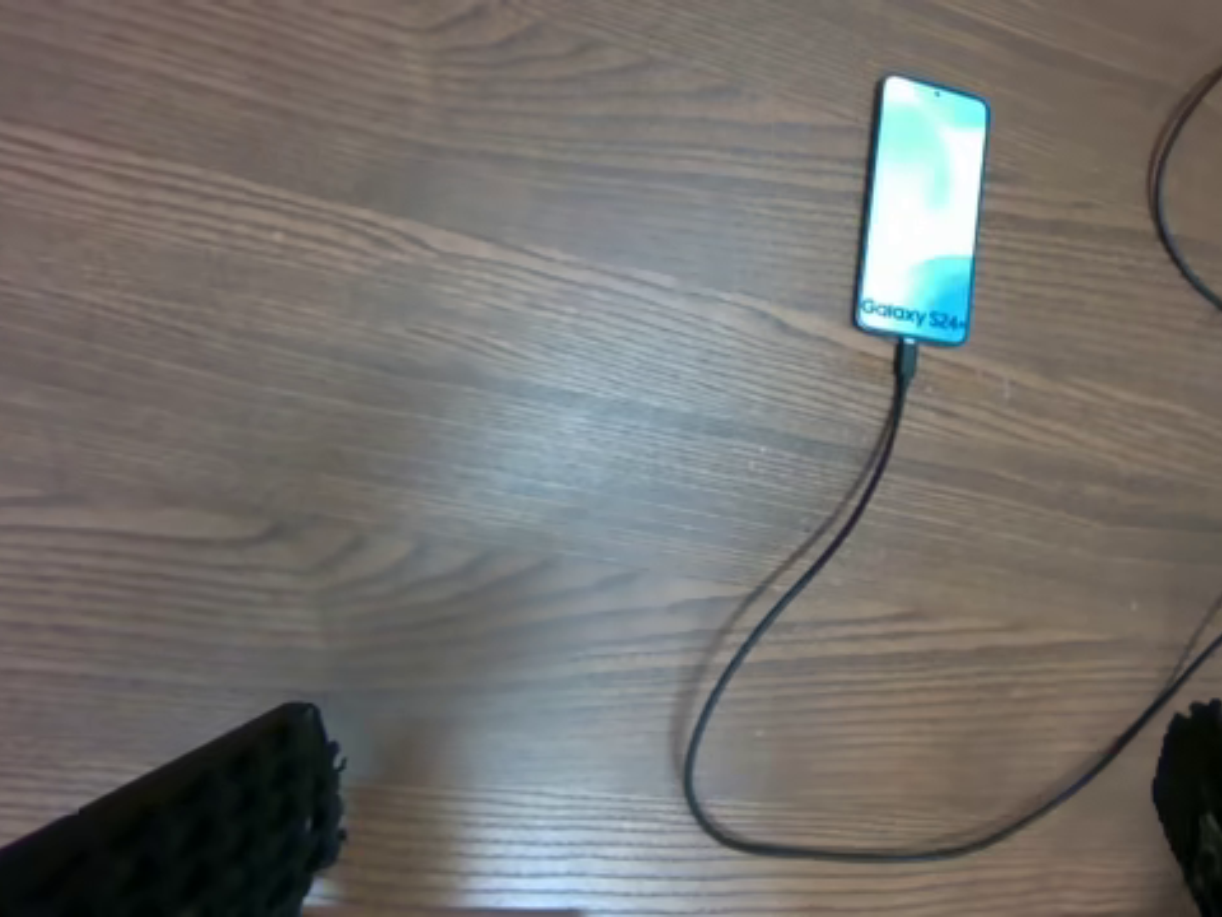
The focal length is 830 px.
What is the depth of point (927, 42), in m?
0.511
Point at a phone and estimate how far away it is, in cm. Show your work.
Position in the image: (920, 233)
Edge pixels: (910, 336), (935, 85)
Size in the image = √((935 − 910)² + (336 − 85)²) = 252 px
Actual size ≈ 15.4 cm
Distance from the camera = focal length × actual size ÷ size in the image = 830 × 15.4 ÷ 252 = 50.7 cm
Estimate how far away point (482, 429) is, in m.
0.429
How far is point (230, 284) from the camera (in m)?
0.394
